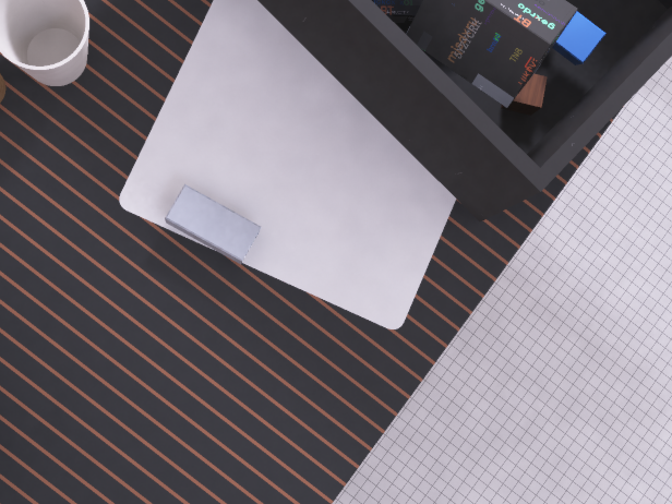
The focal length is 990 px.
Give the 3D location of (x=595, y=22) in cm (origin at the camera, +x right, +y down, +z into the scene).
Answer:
(25.2, -22.3, 97.3)

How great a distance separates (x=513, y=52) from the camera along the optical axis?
82.4 centimetres

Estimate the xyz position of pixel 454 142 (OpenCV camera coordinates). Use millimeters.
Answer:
(98, -91, 829)

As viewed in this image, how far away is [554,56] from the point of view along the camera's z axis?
0.963 metres

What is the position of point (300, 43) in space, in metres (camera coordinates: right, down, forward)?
(-0.033, -0.197, 0.933)

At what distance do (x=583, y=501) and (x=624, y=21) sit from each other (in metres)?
0.934

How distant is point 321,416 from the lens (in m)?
0.900

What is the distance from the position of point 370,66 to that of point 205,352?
0.961 feet

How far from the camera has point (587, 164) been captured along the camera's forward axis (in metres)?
1.715

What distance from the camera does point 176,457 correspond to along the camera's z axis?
879mm

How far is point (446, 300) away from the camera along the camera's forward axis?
927mm

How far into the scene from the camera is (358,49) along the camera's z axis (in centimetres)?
83.2

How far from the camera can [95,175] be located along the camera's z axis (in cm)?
89.6

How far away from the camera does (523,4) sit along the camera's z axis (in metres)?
0.819
